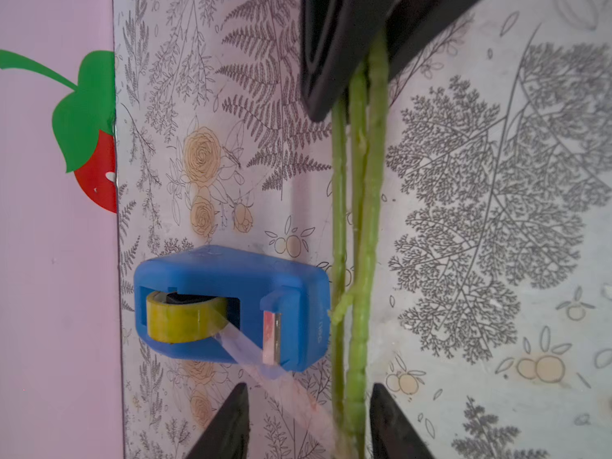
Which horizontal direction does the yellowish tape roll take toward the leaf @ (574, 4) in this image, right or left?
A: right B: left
A
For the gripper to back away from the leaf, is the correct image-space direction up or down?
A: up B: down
B
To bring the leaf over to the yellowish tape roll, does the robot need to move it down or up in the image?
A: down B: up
A
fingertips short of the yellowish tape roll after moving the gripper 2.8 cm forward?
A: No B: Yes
B
